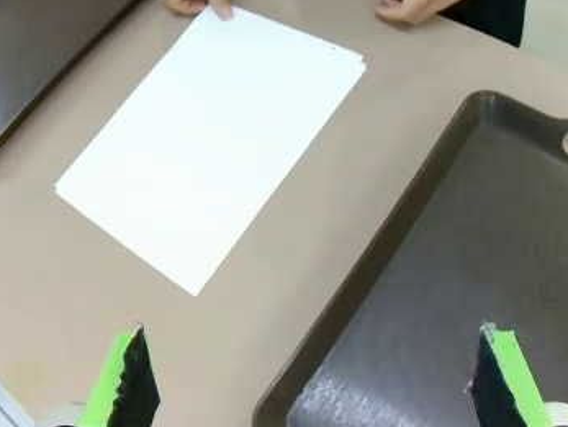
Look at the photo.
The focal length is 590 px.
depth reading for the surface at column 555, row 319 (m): 0.461
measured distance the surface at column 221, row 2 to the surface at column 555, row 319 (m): 0.499
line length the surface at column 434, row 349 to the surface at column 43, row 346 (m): 0.370
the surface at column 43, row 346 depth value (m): 0.544
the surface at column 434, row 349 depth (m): 0.474
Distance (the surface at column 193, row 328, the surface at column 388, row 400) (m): 0.184
